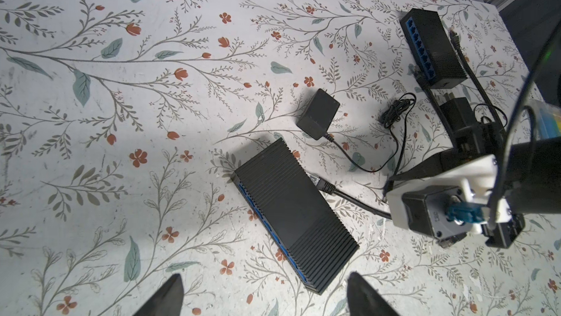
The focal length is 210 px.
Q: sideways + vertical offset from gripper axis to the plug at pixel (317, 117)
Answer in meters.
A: It's 0.067 m right and 0.022 m up.
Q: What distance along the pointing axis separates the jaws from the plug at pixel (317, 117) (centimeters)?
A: Estimated 19.1 cm.
